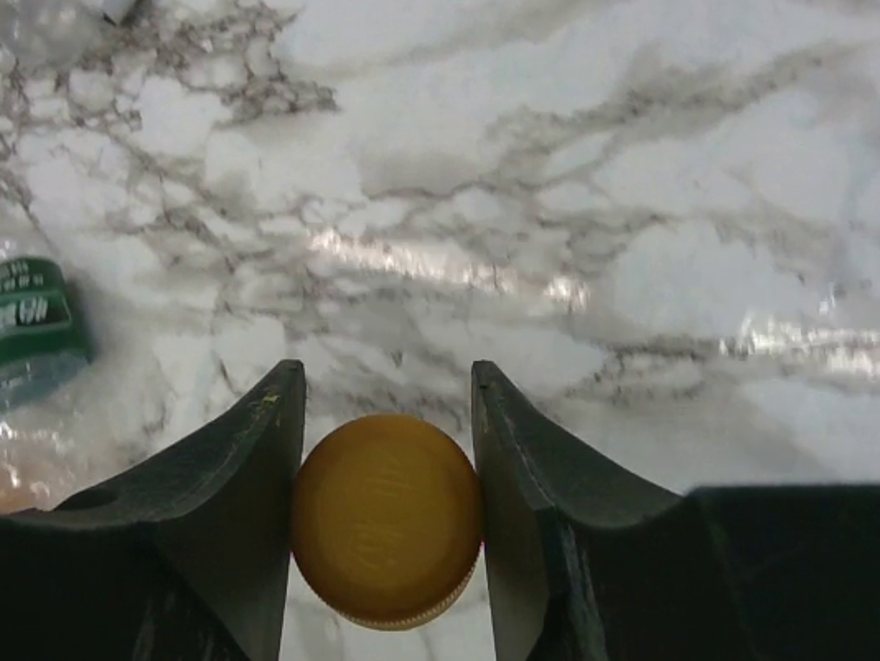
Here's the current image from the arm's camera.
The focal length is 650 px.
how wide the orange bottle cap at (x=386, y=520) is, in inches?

Looks like 1.3 in.

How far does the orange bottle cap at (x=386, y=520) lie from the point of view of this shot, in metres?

I'd say 0.112 m.

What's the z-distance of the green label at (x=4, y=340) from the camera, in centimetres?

Its depth is about 30.2 cm.

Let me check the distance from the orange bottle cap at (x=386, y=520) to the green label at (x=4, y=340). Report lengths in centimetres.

Straight line: 26.8 cm.

